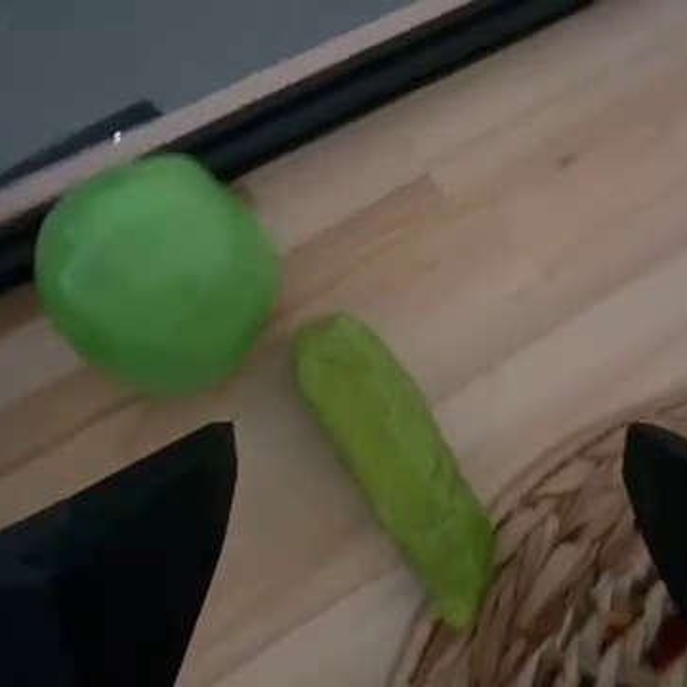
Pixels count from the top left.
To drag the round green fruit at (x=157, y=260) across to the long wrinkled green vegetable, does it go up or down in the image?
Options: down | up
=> down
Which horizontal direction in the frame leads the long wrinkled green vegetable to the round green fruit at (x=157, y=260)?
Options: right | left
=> left
